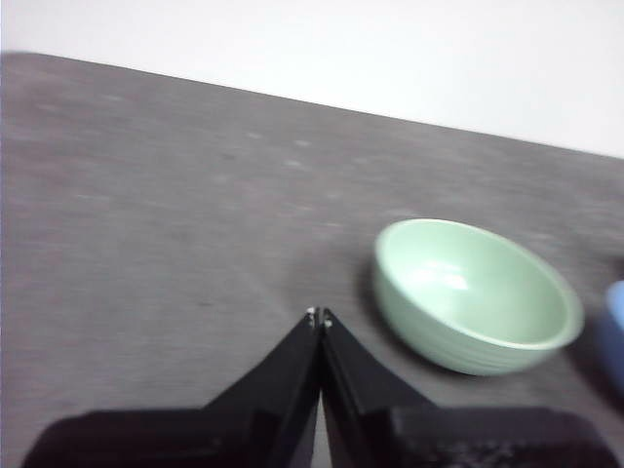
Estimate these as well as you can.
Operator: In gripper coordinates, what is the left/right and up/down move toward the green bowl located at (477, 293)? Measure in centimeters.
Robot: In the tool frame, pointing the fingers straight at the green bowl located at (477, 293) calls for a shift of 13.0 cm right and 10.1 cm down.
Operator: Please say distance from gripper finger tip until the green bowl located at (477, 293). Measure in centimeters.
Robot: The fingertips are 26.6 cm from the green bowl located at (477, 293).
